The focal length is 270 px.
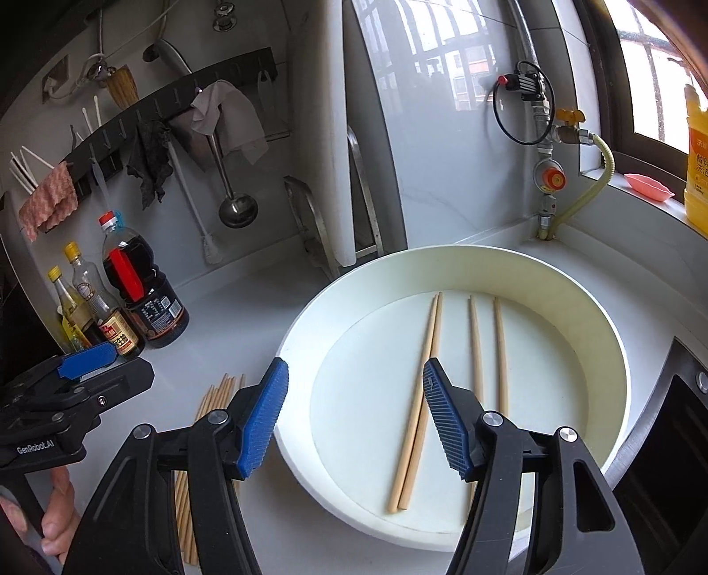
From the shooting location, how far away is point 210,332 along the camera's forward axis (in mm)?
411

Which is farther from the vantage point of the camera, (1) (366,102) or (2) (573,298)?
(1) (366,102)

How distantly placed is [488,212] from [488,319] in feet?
0.657

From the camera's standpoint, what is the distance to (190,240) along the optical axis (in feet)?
1.539

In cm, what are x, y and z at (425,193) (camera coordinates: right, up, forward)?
(8.9, 13.7, 32.0)

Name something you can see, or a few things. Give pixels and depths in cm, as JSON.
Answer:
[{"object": "round white basin", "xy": [572, 286], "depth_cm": 20.1}]

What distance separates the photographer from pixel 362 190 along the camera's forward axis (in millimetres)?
321

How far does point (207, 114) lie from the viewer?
0.304 m

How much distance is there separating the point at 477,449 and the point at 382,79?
32.9 centimetres

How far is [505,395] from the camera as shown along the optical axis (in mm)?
192

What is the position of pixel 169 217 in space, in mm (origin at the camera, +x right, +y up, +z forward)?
(-367, 166, 427)

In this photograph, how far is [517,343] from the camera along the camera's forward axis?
23.4 cm

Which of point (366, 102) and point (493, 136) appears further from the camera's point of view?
point (493, 136)

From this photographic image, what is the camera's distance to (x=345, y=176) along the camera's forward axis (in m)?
0.270

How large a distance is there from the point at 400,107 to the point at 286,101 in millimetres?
255

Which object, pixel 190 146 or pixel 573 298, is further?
pixel 190 146

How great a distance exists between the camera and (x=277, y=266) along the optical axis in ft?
1.774

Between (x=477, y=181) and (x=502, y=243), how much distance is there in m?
0.120
